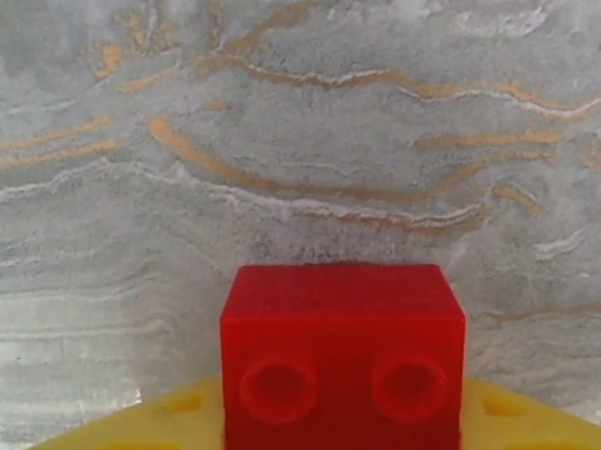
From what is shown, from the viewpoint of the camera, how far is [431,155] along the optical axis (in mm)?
88

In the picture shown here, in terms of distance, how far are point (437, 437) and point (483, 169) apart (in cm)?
4.0

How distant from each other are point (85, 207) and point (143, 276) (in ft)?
0.04

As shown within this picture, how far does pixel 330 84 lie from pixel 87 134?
0.04 metres

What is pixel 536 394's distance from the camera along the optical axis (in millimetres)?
100

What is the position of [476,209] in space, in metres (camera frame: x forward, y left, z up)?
(0.091, -0.028, 0.002)

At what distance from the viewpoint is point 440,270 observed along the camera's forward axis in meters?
0.09

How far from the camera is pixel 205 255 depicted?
9.3 cm

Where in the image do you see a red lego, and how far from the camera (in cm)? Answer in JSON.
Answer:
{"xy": [343, 401], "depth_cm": 7.3}

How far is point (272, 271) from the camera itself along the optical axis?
9.0cm

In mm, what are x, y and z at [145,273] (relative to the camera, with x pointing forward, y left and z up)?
(93, 24, -7)

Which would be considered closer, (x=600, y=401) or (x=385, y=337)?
(x=385, y=337)

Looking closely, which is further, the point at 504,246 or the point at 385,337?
the point at 504,246

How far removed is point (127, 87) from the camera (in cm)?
8.5

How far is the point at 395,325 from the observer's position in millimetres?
72

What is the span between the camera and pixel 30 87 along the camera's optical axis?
0.279 feet
